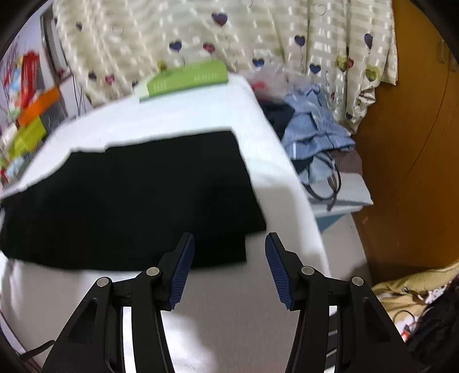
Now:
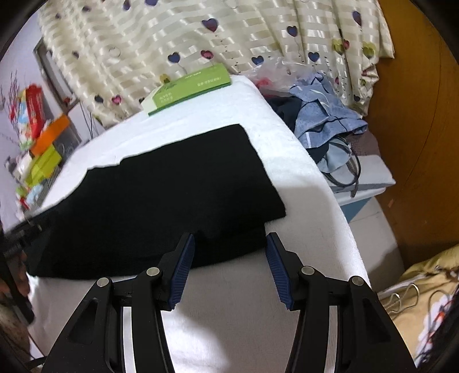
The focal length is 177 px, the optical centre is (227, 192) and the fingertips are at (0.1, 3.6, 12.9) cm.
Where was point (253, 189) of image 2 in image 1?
[239, 198]
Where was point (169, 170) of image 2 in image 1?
[155, 168]
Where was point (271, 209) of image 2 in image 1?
[252, 222]
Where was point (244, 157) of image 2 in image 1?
[233, 166]
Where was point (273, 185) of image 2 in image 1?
[256, 196]
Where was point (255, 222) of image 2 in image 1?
[236, 234]
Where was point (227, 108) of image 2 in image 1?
[221, 108]
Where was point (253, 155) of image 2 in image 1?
[241, 165]
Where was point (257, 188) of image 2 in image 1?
[242, 197]
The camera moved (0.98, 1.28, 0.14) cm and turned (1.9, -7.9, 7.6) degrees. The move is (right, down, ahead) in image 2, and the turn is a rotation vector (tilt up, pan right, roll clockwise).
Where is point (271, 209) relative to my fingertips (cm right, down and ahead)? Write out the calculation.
Same point in image 1: (252, 222)
Lens distortion: small
Corrected for the turn = (252, 222) rotated by (-1.9, 7.9, -7.6) degrees = (282, 224)
Parallax in y = 224 - 209 = 15 px
Pixels from centre = 224 - 192 = 32 px
Depth = (focal length × move down - pixels from centre × move ahead) / parallax = (177 × 1.28 - 32 × 0.14) / 15 = (226.56 - 4.48) / 15 = 222.08 / 15 = 14.8 cm
Right of the camera = (x - centre x) × depth / focal length = (271 - 227) × 14.8 / 177 = 3.7 cm
Down from the camera = (y - centre y) × depth / focal length = (209 - 192) × 14.8 / 177 = 1.4 cm
From the fingertips = (right, down, depth) - fingertips = (3.7, 1.4, 14.8) - (0.1, 3.6, 12.9) = (3.6, -2.2, 1.9) cm
Is that point where the fingertips would close? no
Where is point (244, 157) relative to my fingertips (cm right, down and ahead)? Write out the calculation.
Same point in image 1: (233, 166)
Lens distortion: small
Corrected for the turn = (233, 166) rotated by (-1.9, 7.9, -7.6) degrees = (254, 169)
Parallax in y = 169 - 157 = 12 px
Pixels from centre = 169 - 192 = -23 px
Depth = (focal length × move down - pixels from centre × move ahead) / parallax = (177 × 1.28 - (-23) × 0.14) / 12 = (226.56 - (-3.22)) / 12 = 229.78 / 12 = 19.1 cm
Right of the camera = (x - centre x) × depth / focal length = (244 - 227) × 19.1 / 177 = 1.8 cm
Down from the camera = (y - centre y) × depth / focal length = (157 - 192) × 19.1 / 177 = -3.8 cm
From the fingertips = (right, down, depth) - fingertips = (1.8, -3.8, 19.1) - (0.1, 3.6, 12.9) = (1.7, -7.4, 6.2) cm
Is that point where the fingertips would close? no
